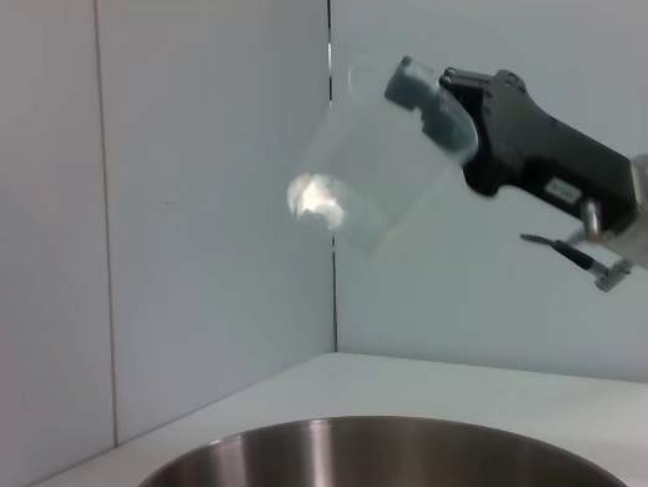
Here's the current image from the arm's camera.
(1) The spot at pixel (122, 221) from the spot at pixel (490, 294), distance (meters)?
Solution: 0.464 m
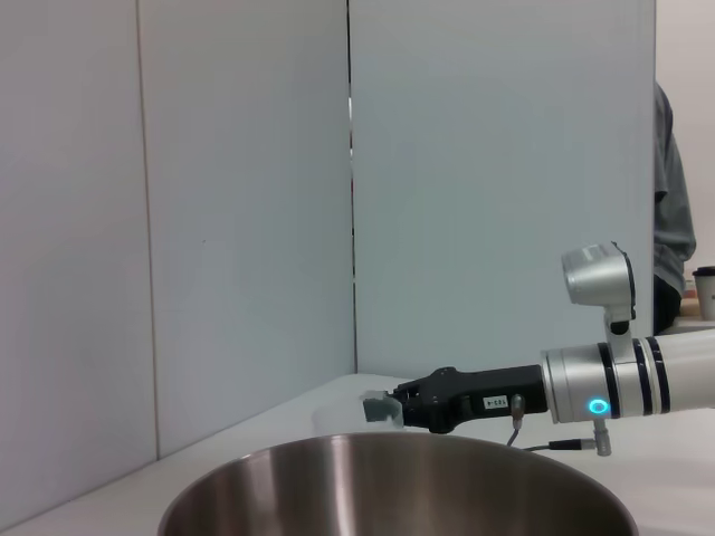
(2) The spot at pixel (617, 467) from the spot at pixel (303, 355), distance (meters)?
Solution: 0.420 m
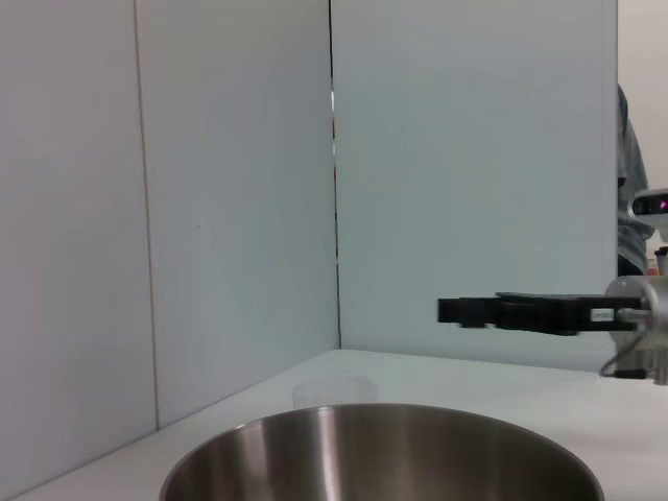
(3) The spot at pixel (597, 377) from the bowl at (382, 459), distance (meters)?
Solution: 0.482 m
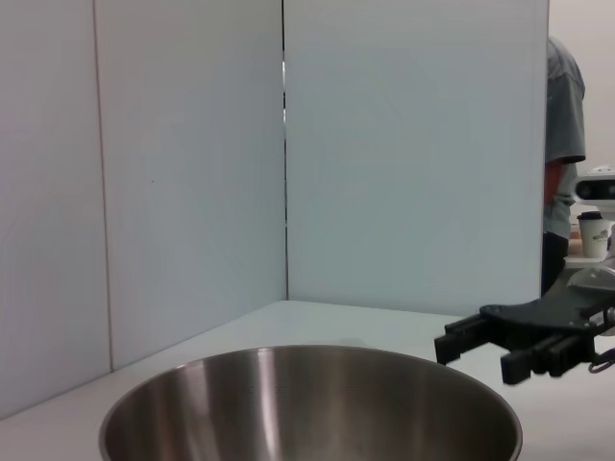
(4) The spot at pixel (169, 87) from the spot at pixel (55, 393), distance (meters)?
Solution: 0.379 m
